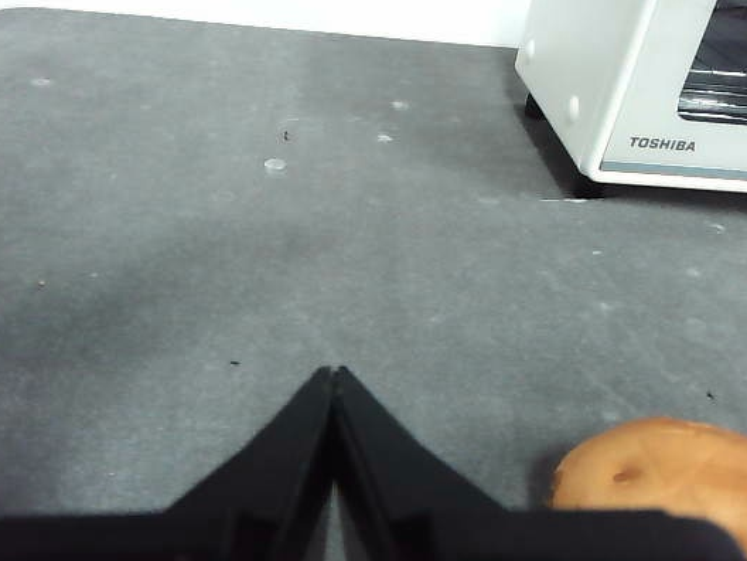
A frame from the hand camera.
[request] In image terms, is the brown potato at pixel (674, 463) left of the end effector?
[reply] nope
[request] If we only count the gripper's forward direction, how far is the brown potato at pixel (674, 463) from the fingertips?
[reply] approx. 5.9 centimeters
